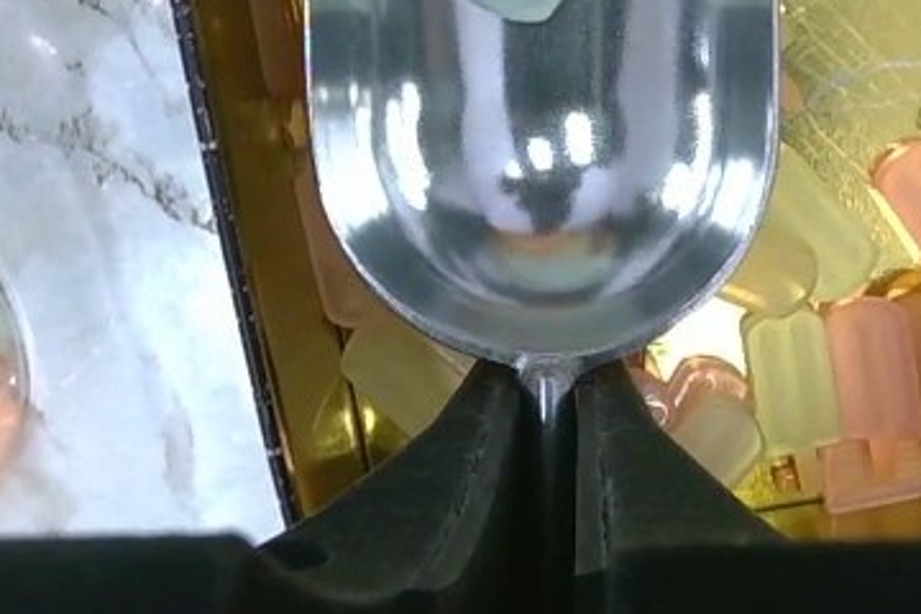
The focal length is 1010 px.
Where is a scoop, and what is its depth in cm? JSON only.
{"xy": [548, 185], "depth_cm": 12.6}
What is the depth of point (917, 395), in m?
0.18
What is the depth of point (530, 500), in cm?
9.7
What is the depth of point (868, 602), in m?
0.03
